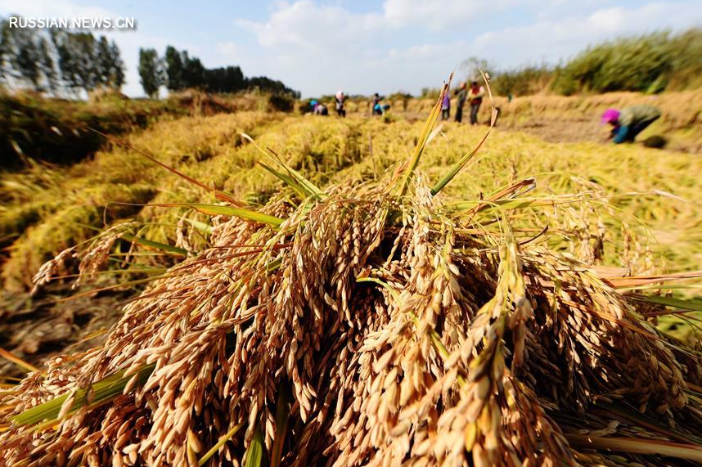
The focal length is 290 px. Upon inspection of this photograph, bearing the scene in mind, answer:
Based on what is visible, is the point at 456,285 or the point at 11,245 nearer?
the point at 456,285

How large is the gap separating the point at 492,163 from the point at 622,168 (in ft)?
4.69

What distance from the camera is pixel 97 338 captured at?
1792mm

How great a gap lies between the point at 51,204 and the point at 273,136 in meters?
2.74

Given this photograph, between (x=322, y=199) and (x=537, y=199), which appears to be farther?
(x=322, y=199)

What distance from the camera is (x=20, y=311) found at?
83.2 inches

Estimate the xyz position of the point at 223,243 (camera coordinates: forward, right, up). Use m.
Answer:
(1.36, -0.60, -0.05)

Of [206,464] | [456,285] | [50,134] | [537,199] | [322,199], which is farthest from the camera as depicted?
[50,134]

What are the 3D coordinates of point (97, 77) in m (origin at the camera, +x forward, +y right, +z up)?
(41.41, -36.49, 22.46)

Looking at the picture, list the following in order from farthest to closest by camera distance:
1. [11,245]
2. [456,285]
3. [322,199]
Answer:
[11,245] → [322,199] → [456,285]

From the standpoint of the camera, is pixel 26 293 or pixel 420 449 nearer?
pixel 420 449

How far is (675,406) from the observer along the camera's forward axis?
0.83 m

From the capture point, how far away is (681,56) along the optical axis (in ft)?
38.4

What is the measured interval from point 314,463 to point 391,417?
402 mm

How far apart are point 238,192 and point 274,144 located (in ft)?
4.03

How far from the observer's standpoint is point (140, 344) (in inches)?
33.7

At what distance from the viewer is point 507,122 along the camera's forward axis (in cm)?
1308

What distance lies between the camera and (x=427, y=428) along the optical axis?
1.91 feet

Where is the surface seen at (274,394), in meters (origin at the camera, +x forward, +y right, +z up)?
(0.88, -0.24, -0.50)

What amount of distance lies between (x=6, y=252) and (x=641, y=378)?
453 centimetres

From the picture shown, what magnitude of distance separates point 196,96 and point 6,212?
11.5 meters

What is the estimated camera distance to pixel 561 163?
315 cm

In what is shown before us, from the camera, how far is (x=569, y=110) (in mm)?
13265
